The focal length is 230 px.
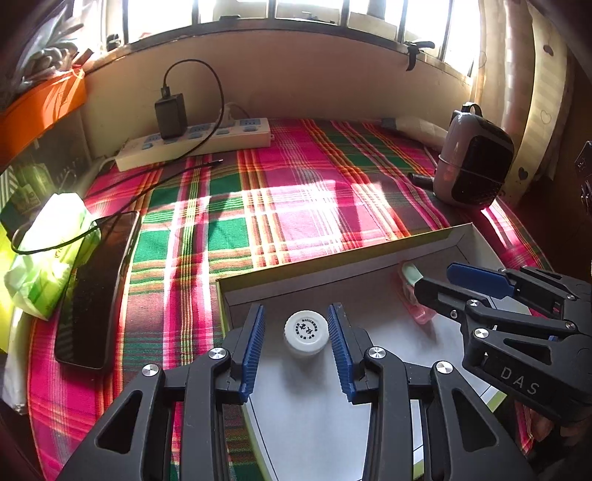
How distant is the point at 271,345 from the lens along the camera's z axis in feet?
0.452

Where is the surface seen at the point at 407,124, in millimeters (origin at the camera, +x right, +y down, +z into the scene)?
(234, -268, 385)

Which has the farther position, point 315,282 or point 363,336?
point 315,282

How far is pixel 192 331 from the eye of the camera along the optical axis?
140mm

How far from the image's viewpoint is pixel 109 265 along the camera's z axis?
0.507 feet

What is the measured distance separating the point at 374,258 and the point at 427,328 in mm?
72

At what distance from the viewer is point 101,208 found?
215 millimetres

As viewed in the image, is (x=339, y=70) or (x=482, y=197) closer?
(x=482, y=197)

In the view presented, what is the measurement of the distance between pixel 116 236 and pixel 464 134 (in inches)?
15.46

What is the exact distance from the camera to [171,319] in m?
0.144

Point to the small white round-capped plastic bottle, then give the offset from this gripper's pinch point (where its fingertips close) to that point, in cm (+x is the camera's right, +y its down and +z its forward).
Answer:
[306, 333], offset (0.6, 1.3, -0.3)

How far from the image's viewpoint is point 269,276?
141mm

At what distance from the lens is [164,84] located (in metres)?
0.228

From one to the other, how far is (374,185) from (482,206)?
0.176m

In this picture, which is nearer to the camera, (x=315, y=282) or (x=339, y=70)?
(x=315, y=282)

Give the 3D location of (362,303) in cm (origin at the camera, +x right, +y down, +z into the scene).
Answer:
(4.9, 3.8, 16.2)

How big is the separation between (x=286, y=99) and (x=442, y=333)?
1.488 ft

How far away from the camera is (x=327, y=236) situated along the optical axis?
0.668 feet
